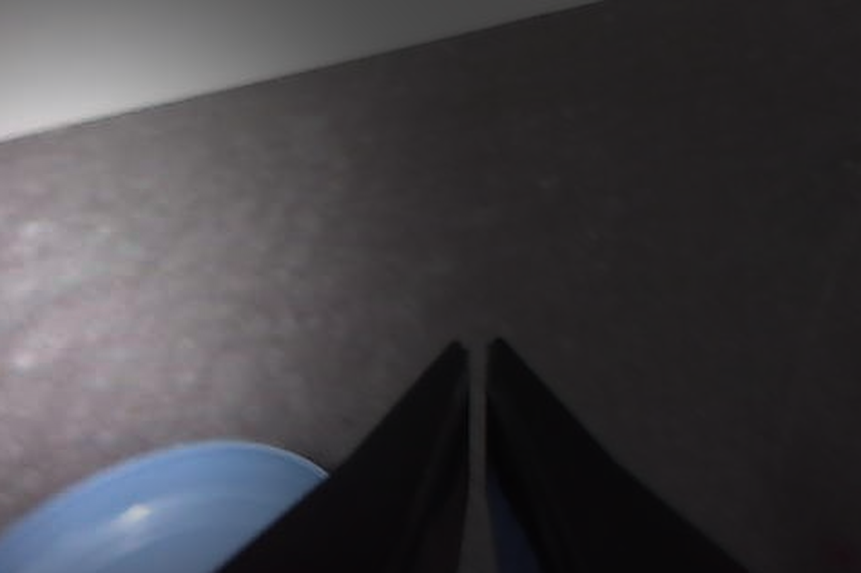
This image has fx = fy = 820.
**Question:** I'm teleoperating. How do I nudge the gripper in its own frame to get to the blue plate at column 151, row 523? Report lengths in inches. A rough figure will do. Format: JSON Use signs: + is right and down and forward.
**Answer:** {"right_in": -5, "down_in": 7, "forward_in": 6}

